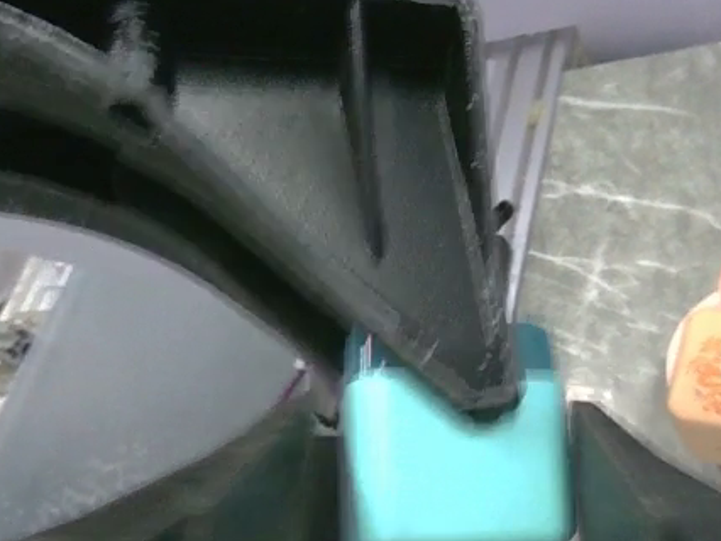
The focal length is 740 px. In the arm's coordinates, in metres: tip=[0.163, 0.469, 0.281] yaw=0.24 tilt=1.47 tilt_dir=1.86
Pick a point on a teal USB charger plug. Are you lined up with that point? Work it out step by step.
Teal USB charger plug: pixel (456, 484)
Spot straight below the gripper: (443, 416)
Offset right in the picture ≈ 0.009 m
Offset up in the picture ≈ -0.020 m
Picture right, in the arm's axes = (cos(yaw), sin(yaw)) = (cos(0.24), sin(0.24)) = (0.971, 0.238)
Picture up, in the arm's axes = (-sin(yaw), cos(yaw)) = (-0.238, 0.971)
Move = offset right * picture right + offset up * picture up = 0.009 * (0.971, 0.238) + (-0.020) * (-0.238, 0.971) = (0.013, -0.017) m
Goal = tip + move = (0.163, 0.469) + (0.013, -0.017) = (0.176, 0.452) m
Distance to move = sqrt(0.013^2 + (-0.017)^2) = 0.021 m
Lined up (within 0.02 m)? 0.021 >= 0.02, so no
